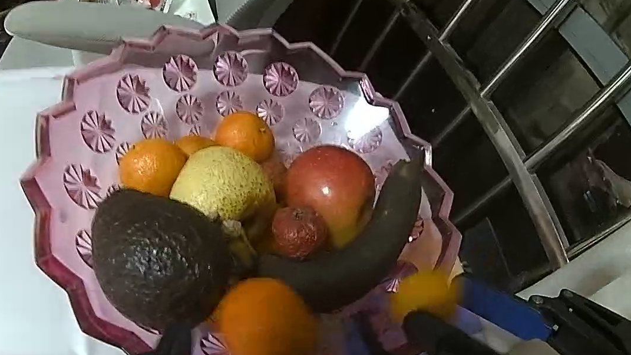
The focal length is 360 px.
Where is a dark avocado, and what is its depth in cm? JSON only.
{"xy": [158, 260], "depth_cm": 13.3}
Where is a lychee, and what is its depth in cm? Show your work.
Position in the image: (299, 233)
Edges: (272, 233), (327, 233)
Apparent size = 327 − 272 = 55 px
Physical size ≈ 3.1 cm
Distance = focal length × physical size / apparent size = 360 × 3.1 / 55 = 20.3 cm
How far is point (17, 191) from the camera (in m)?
0.216
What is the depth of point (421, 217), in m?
0.248
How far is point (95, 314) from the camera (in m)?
0.137
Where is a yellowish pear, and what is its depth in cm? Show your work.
Position in the image: (223, 183)
Edges: (184, 165), (270, 206)
Apparent size = √((270 − 184)² + (206 − 165)²) = 95 px
Physical size ≈ 5.1 cm
Distance = focal length × physical size / apparent size = 360 × 5.1 / 95 = 19.3 cm
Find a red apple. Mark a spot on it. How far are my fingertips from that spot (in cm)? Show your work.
Where the fingertips would meet: at (263, 326), depth ≈ 13.1 cm
Red apple: at (331, 192), depth ≈ 21.4 cm
Forward = object depth − fingertip depth = 21.4 − 13.1 = 8.3 cm
Right of the fingertips ≈ 4.1 cm
Down from the fingertips ≈ -5.8 cm
Straight-line distance = √(forward² + right² + down²) = √(8.3² + 4.1² + (-5.8)²) = 10.9 cm
